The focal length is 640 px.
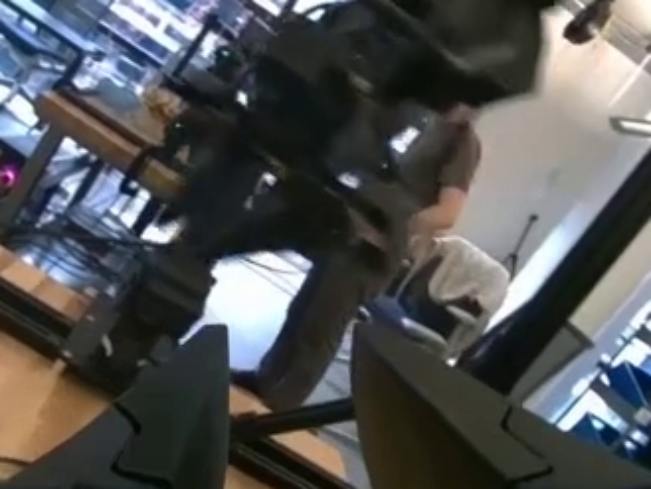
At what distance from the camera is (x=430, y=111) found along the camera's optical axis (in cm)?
39.4

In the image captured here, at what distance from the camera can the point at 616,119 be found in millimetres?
4504

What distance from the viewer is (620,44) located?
451.2cm

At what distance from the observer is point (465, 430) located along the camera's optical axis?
7.1 centimetres

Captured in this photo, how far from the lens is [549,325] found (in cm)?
72.5

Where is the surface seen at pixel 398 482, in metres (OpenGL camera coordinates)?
(0.009, -0.031, -0.087)

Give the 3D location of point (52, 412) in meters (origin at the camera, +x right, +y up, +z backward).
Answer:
(-0.266, -0.164, -0.595)

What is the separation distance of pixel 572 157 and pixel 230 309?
8.662 ft

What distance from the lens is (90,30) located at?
3.932 m

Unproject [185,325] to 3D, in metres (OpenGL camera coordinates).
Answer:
(-0.153, -0.088, -0.681)

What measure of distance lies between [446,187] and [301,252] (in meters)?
1.867

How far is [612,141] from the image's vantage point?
4.582 meters

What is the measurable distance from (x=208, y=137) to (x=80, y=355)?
38.8 cm

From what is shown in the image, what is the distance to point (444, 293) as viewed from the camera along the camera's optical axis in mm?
3651

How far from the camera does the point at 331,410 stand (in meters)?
0.723

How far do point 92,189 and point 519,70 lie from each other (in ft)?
9.122

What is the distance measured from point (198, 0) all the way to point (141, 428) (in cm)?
435.6

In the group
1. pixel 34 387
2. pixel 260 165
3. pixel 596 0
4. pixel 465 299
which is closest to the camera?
pixel 260 165

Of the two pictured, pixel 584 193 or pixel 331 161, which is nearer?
pixel 331 161

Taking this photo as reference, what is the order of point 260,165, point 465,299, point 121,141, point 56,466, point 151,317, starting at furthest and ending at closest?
point 465,299 → point 121,141 → point 151,317 → point 260,165 → point 56,466

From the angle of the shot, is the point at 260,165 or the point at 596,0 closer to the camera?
the point at 260,165

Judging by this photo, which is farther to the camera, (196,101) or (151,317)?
(151,317)

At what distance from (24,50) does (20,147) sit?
1923 millimetres
